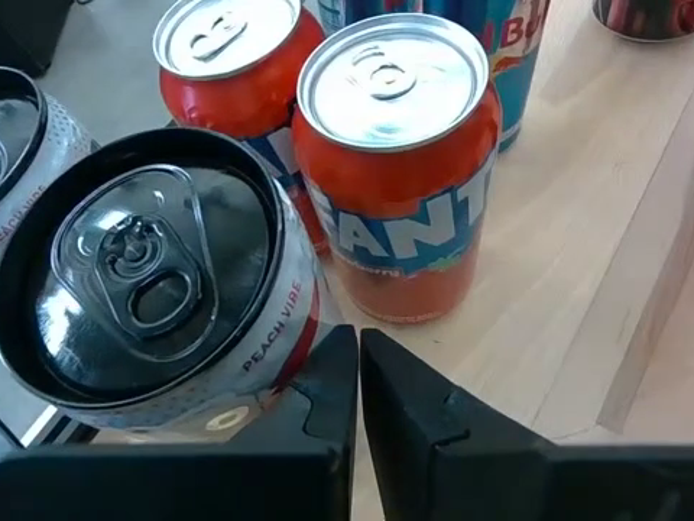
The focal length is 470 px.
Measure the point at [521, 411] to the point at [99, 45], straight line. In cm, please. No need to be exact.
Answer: 222 centimetres or so.
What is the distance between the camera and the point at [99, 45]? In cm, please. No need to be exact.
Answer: About 188 centimetres.
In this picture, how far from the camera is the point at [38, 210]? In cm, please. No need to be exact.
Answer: The camera is 10 centimetres from the point at [38, 210].
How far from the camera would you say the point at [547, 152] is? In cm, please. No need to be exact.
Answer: It's roughly 26 centimetres from the lens.
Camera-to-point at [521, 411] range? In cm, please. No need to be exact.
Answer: It's about 20 centimetres away.
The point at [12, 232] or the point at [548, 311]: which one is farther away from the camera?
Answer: The point at [548, 311], by depth.
